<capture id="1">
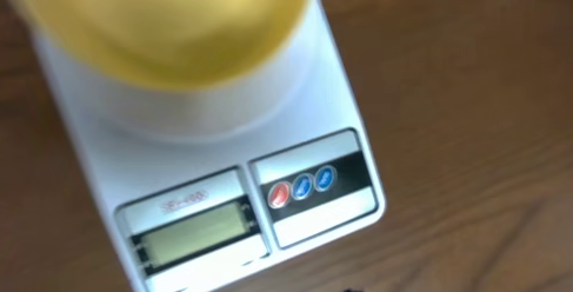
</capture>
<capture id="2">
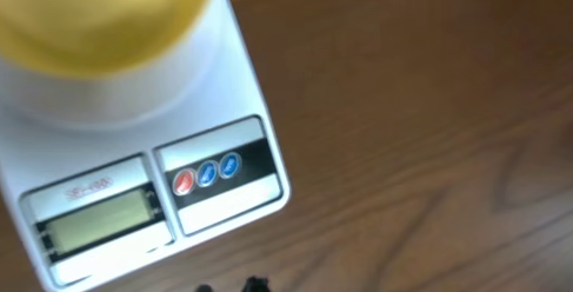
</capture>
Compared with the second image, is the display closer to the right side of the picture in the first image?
yes
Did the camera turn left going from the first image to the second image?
no
